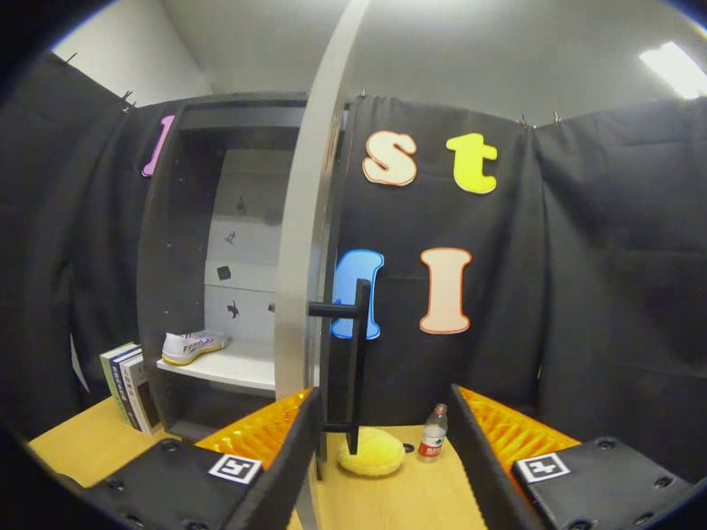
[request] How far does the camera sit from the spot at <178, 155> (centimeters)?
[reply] That's 49.8 cm.
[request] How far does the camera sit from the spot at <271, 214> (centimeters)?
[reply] That's 77.6 cm.
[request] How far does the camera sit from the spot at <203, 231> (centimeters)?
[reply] That's 70.8 cm.
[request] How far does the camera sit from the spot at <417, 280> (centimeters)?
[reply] That's 81.4 cm.
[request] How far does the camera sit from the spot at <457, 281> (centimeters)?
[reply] That's 81.4 cm.
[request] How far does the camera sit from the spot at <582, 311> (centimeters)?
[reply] That's 68.6 cm.
